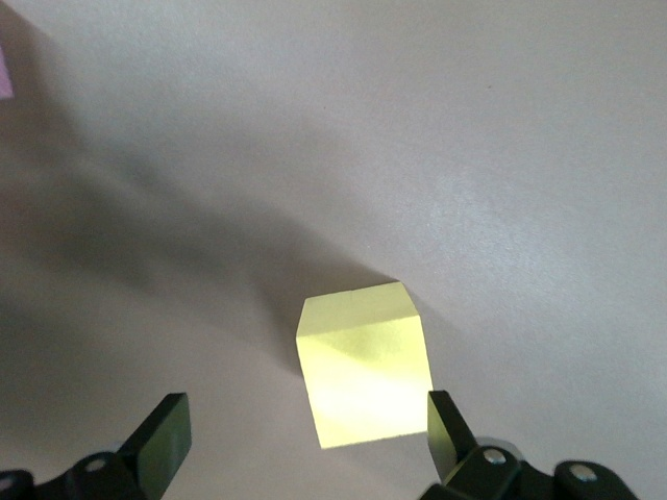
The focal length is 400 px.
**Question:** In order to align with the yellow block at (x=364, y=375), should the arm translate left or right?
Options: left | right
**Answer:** right

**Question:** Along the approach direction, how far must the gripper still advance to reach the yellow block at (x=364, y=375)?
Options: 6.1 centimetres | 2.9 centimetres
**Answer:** 2.9 centimetres

